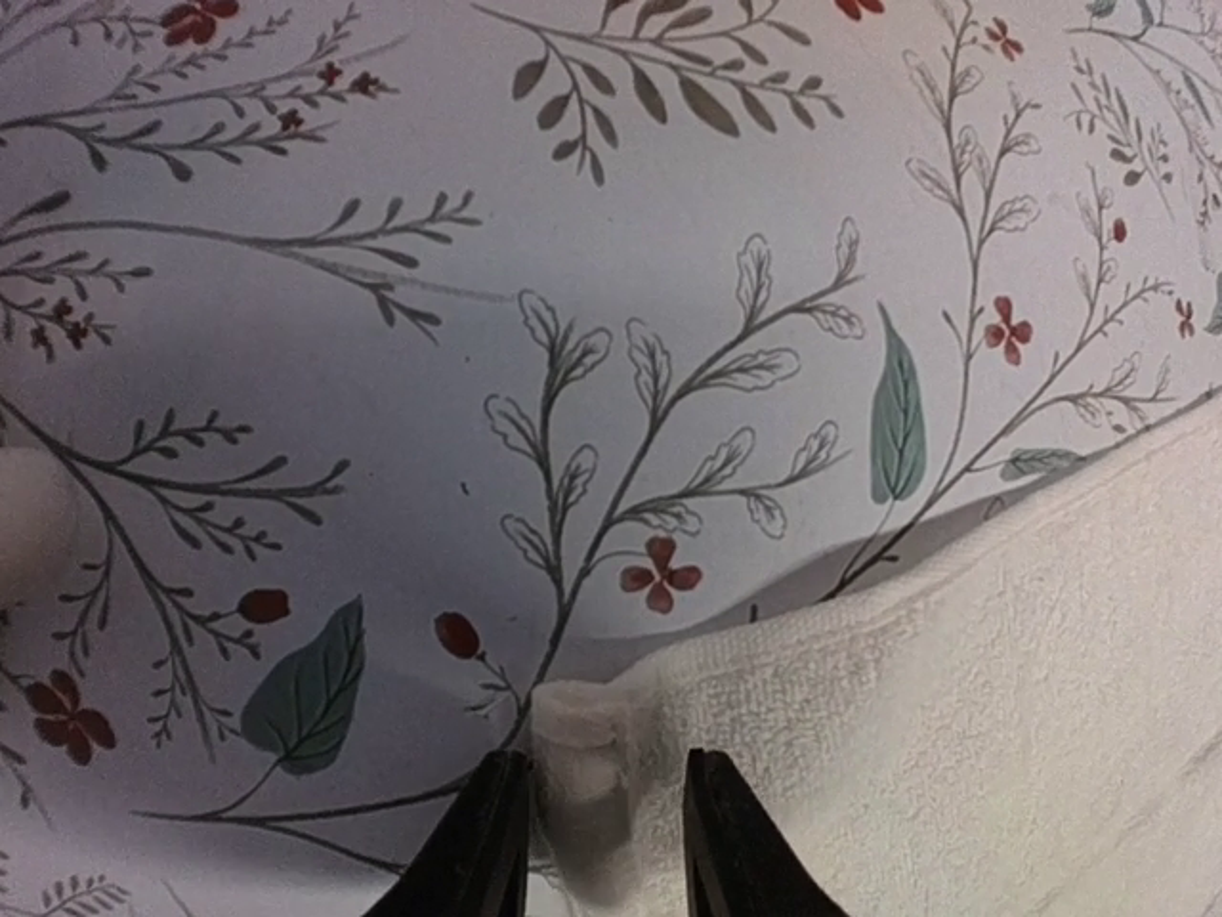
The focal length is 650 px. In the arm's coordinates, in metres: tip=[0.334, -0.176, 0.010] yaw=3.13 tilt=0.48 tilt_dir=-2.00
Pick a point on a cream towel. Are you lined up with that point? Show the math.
Cream towel: pixel (978, 736)
Spot straight below the gripper: (603, 769)
Error right in the image ~ 0.084 m
Error up in the image ~ -0.011 m (measured parallel to the ground, though from here the point appears above the landing spot)
Image right, in the arm's axes = (cos(yaw), sin(yaw)) = (cos(3.13), sin(3.13)) = (-1.000, 0.012)
Image up, in the arm's axes = (-sin(yaw), cos(yaw)) = (-0.012, -1.000)
Move = error right * image right + error up * image up = 0.084 * (-1.000, 0.012) + (-0.011) * (-0.012, -1.000) = (-0.084, 0.012) m
Target = tip + move = (0.334, -0.176) + (-0.084, 0.012) = (0.250, -0.164) m
Length of the move = sqrt((-0.084)**2 + 0.012**2) = 0.085 m
Lined up (within 0.02 m)? 0.085 >= 0.02, so no
